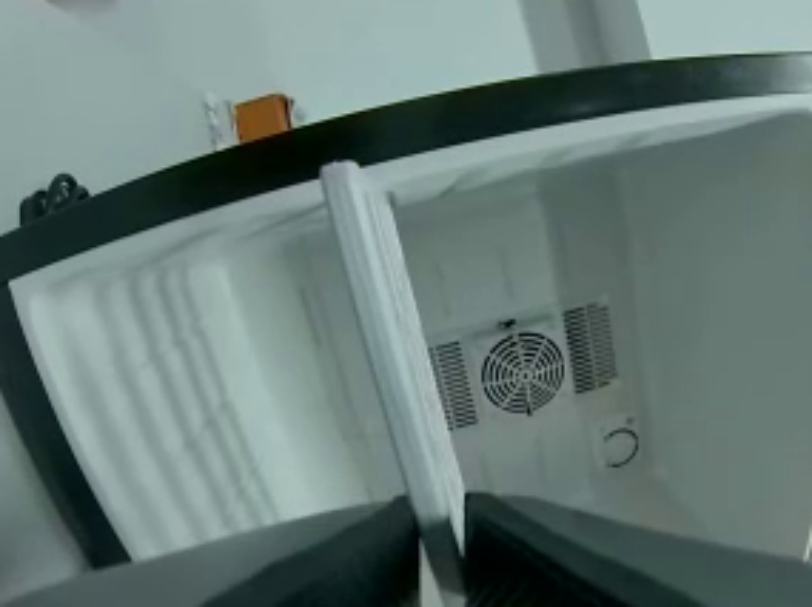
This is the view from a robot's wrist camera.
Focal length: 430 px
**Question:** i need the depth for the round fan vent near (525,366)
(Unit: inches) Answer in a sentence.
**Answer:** The camera is separated from the round fan vent near (525,366) by 16.0 inches.

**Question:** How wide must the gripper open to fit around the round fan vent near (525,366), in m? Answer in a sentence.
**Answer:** The width of the round fan vent near (525,366) is 0.083 meters.

